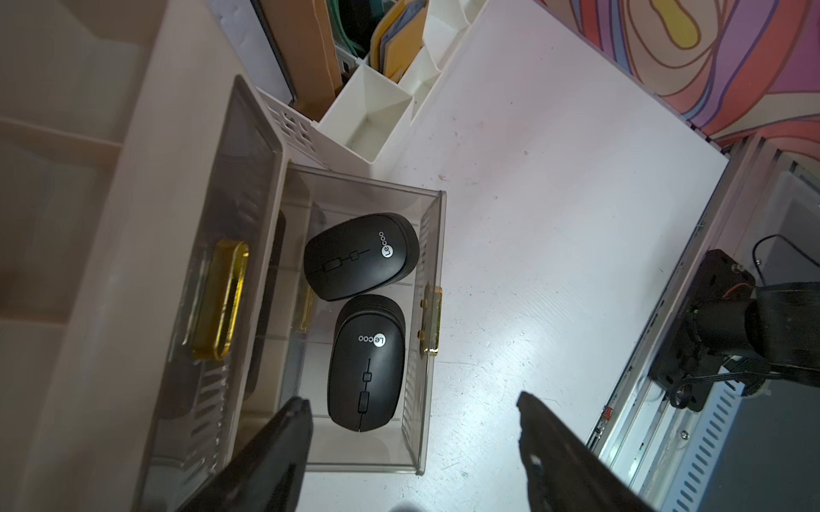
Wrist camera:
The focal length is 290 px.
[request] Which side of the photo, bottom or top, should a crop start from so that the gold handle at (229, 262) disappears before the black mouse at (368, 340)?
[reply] top
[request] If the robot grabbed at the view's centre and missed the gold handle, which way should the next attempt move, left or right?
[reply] left
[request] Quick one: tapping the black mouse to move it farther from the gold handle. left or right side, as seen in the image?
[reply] left
